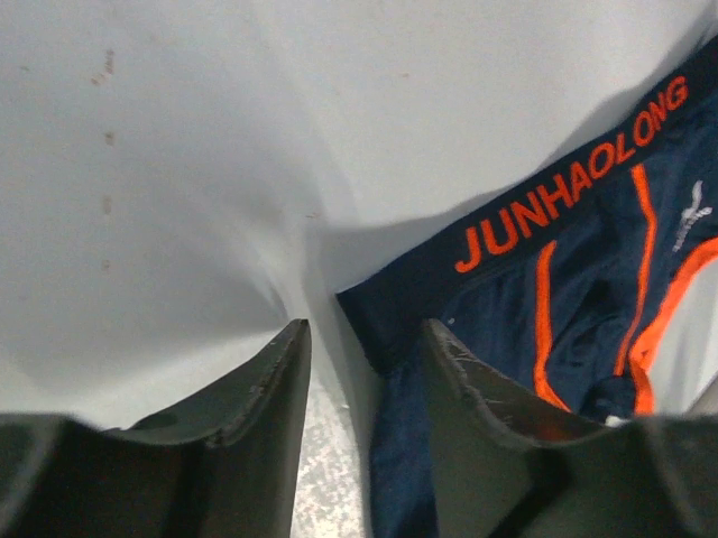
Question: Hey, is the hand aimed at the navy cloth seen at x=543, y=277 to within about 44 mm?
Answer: no

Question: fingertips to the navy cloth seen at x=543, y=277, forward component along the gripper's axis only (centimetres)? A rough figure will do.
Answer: 6 cm

